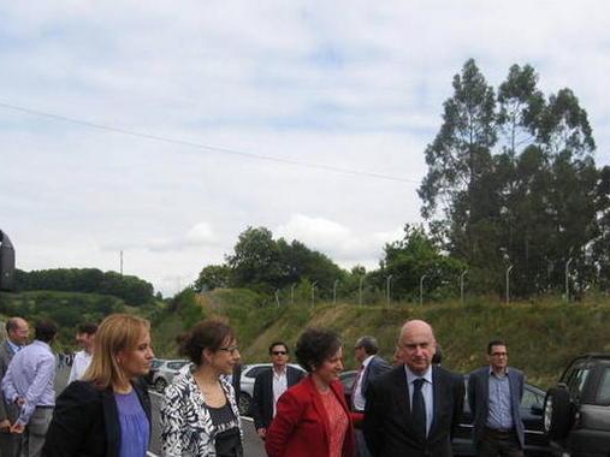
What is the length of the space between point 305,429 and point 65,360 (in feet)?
186

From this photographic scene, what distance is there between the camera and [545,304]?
3012 centimetres

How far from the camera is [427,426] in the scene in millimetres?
5408

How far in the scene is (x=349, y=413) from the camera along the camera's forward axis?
17.5 ft

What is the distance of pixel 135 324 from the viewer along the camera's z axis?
421cm

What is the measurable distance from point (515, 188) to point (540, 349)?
27.8 metres

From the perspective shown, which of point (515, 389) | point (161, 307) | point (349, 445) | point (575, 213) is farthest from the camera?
point (161, 307)

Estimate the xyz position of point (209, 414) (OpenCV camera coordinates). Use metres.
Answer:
(-0.48, 0.95, 4.72)

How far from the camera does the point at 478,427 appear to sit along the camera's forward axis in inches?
338

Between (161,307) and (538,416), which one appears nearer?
(538,416)

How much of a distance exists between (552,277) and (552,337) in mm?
26670

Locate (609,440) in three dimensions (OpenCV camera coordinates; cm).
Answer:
(346, 241, 1057)

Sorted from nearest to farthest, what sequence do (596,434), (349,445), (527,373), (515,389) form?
(349,445), (515,389), (596,434), (527,373)

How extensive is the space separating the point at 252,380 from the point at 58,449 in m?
20.1

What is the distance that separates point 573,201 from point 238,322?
804 inches

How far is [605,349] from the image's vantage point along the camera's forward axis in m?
26.1

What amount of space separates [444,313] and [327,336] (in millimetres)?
29560

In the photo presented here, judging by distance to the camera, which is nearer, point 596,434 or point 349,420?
point 349,420

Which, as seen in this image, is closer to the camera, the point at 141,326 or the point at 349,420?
the point at 141,326

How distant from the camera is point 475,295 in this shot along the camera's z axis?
115ft

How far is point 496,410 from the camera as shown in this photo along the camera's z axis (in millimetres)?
8599

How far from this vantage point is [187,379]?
15.6 feet

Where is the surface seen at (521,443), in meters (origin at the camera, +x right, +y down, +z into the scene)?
(2.00, 1.98, 8.58)
